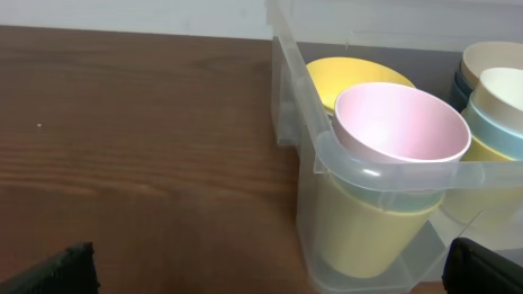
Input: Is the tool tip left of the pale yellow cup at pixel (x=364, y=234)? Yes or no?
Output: Yes
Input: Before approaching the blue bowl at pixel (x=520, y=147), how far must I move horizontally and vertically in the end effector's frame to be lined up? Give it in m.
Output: To center the blue bowl at pixel (x=520, y=147) on the tool axis, the gripper moves 0.175 m to the right and 0.047 m down.
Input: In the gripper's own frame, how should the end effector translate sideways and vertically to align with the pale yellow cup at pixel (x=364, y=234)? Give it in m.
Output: To center the pale yellow cup at pixel (x=364, y=234) on the tool axis, the gripper moves 0.061 m to the right and 0.079 m down.
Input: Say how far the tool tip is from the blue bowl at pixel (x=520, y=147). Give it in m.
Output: From the fingertips, the distance to the blue bowl at pixel (x=520, y=147) comes to 0.233 m.
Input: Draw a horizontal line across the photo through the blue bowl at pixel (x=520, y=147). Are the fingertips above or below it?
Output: The fingertips appear below the blue bowl at pixel (x=520, y=147) in the photo.
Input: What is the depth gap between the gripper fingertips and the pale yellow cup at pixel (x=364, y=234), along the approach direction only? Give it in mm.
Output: The gripper's remaining advance to be level with the pale yellow cup at pixel (x=364, y=234) is 97 mm.
